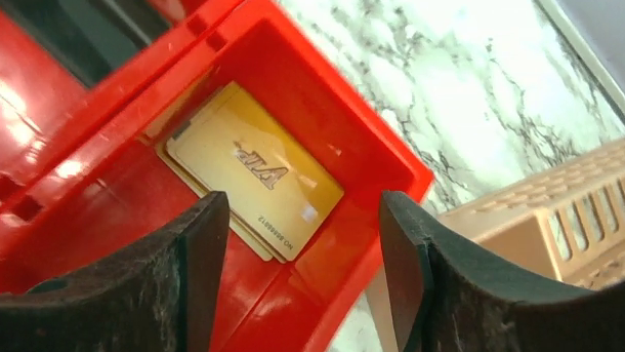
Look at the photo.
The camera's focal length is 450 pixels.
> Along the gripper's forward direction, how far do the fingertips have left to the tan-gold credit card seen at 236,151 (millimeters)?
The forward distance from the fingertips along the tool axis to the tan-gold credit card seen at 236,151 is 73 millimeters.
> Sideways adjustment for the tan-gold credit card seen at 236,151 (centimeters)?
The left/right displacement of the tan-gold credit card seen at 236,151 relative to the tool tip is 4.1 centimeters left.
